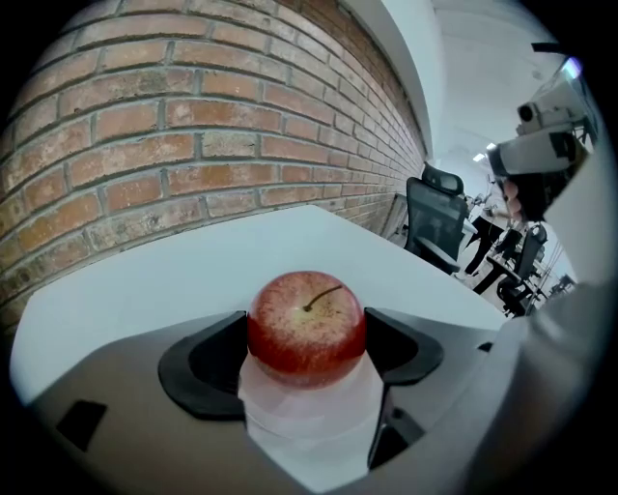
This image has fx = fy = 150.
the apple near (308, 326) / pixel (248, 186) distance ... 30.5 centimetres
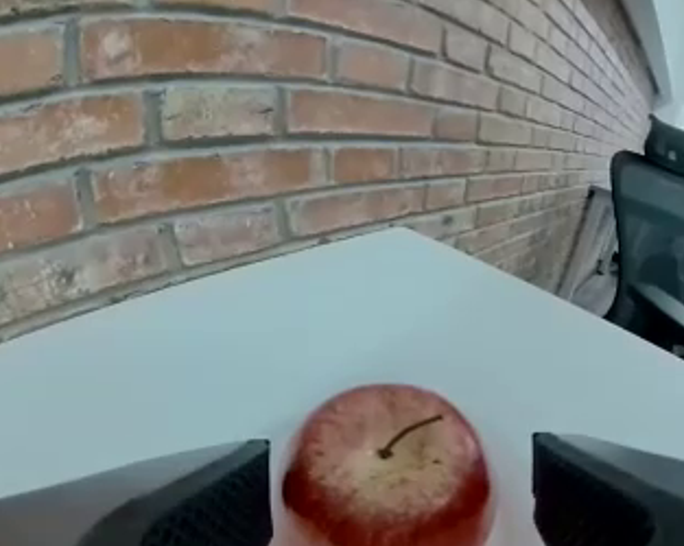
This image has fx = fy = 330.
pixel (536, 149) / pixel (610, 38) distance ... 64.4 centimetres
